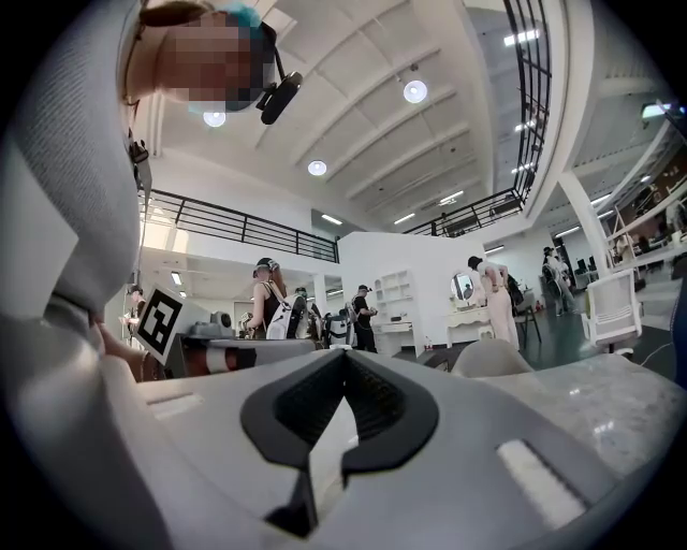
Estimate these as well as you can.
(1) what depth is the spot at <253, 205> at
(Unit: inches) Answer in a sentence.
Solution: The range from the camera to the spot at <253, 205> is 150.3 in.
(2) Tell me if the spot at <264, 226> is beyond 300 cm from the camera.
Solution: Yes
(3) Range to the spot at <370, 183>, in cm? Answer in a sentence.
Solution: The depth of the spot at <370, 183> is 620.8 cm.
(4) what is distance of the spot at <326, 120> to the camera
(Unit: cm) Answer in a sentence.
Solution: From the viewpoint of this photo, the spot at <326, 120> is 374.1 cm away.
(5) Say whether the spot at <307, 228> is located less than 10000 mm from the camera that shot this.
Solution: Yes
